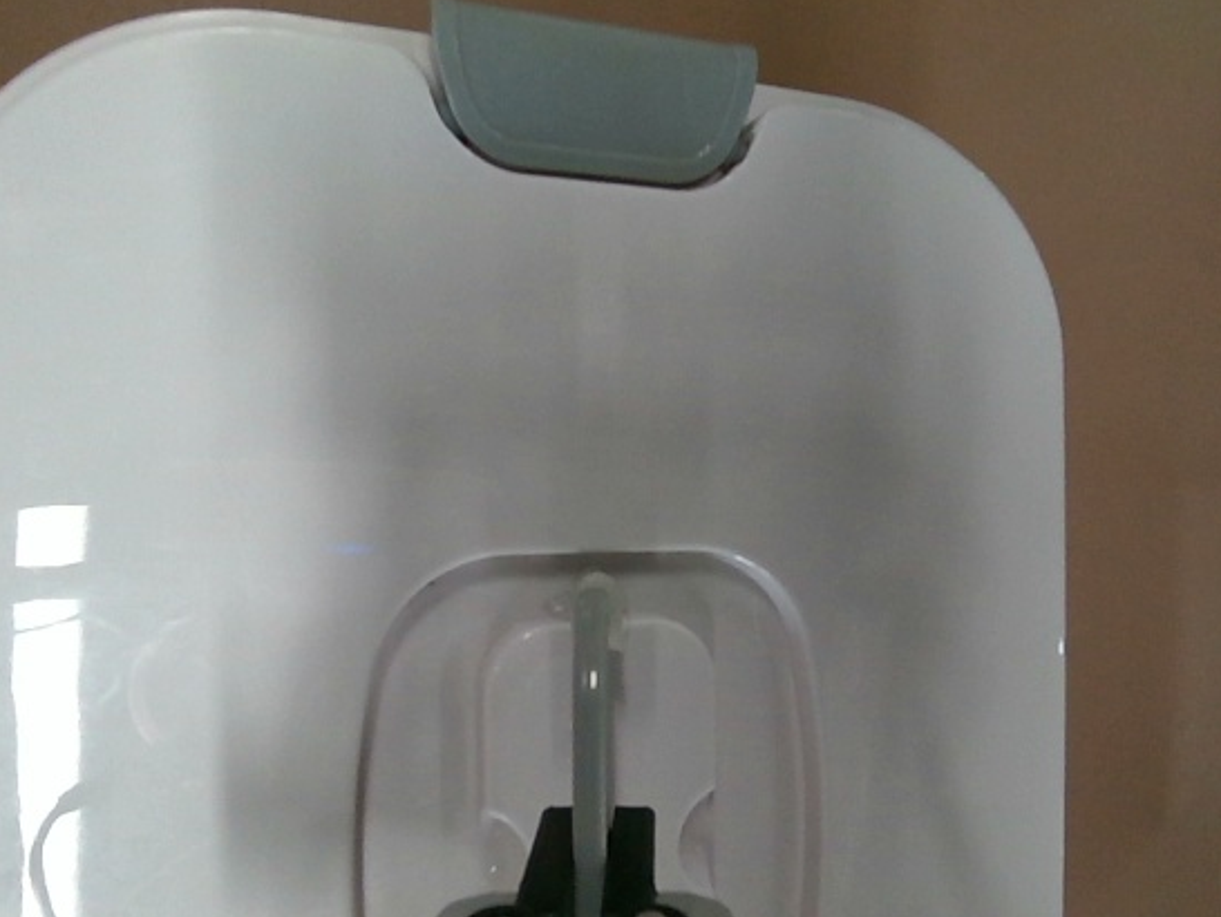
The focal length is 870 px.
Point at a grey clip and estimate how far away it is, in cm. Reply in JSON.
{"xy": [544, 92], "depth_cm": 18.6}
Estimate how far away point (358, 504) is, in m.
0.192
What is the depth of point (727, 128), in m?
0.196
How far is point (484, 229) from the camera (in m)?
0.192
